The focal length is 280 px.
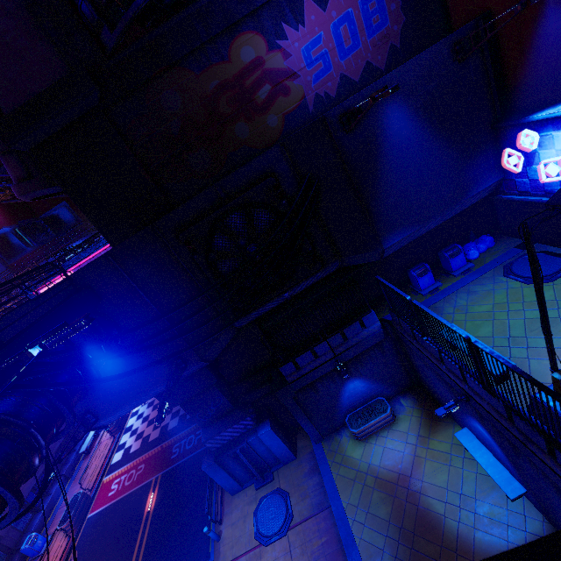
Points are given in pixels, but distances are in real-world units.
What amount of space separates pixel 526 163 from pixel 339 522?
1543 centimetres

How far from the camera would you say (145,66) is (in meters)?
9.86

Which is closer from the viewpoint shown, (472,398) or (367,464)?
(472,398)

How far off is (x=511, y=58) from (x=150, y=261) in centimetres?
1426

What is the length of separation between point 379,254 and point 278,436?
10123mm

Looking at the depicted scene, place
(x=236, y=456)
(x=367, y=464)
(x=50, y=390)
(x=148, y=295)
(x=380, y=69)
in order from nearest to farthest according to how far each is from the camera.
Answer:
(x=50, y=390), (x=148, y=295), (x=380, y=69), (x=367, y=464), (x=236, y=456)

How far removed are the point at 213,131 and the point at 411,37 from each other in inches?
340

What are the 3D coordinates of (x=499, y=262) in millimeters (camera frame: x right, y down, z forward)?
(9789, -804, 12555)

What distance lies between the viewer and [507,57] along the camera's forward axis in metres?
9.35

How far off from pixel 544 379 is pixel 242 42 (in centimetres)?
1472

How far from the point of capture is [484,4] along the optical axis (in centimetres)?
913

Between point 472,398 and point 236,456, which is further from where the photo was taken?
point 236,456

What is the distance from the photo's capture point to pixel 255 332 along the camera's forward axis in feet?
46.5

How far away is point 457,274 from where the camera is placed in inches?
519

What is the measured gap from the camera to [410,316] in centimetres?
1044

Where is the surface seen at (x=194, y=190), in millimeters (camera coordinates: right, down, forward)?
(-3574, -3719, 11609)

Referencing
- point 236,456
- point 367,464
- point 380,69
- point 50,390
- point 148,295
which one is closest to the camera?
point 50,390

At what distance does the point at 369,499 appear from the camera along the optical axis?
11516 millimetres

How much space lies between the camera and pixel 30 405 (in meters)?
6.34

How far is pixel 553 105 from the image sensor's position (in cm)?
874

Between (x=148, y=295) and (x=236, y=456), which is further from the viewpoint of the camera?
(x=236, y=456)

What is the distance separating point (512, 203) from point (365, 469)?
13506 mm

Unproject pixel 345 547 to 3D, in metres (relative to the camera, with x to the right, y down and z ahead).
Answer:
(2.47, 10.11, 10.62)
